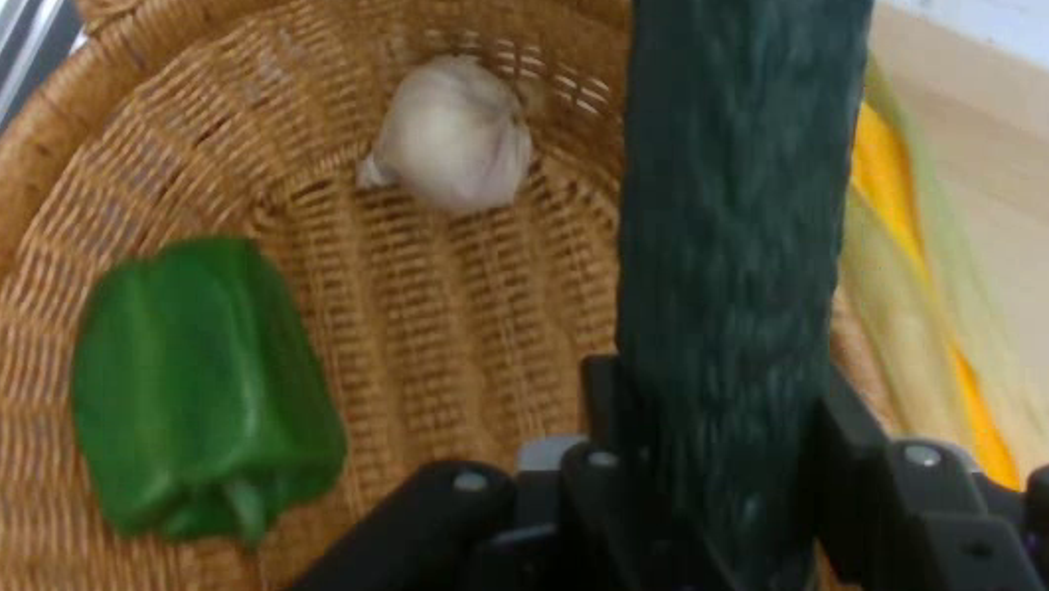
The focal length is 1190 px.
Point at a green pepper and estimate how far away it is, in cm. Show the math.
Pixel: (208, 429)
Edges: (145, 259), (249, 543)
Span in the image = √((249 − 145)² + (543 − 259)²) = 302 px
True span ≈ 8.7 cm
Depth = focal length × true span ÷ span in the image = 1190 × 8.7 ÷ 302 = 34.3 cm
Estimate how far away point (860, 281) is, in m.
0.318
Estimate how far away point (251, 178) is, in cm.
40.5
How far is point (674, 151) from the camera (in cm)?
14.4
